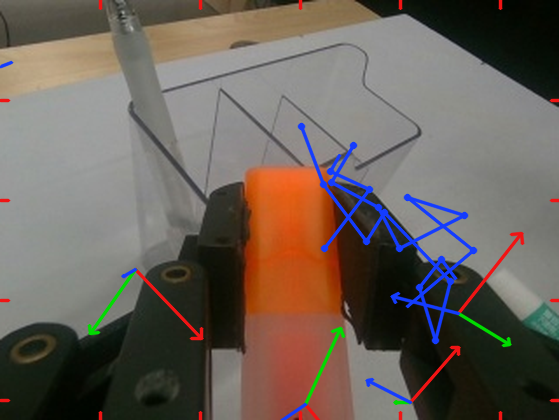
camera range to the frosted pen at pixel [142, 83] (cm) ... 12
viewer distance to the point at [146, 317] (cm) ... 6
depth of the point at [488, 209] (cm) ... 31
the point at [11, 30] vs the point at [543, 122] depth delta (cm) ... 103
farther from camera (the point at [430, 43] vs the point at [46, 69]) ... point at [430, 43]
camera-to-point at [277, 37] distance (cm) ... 45
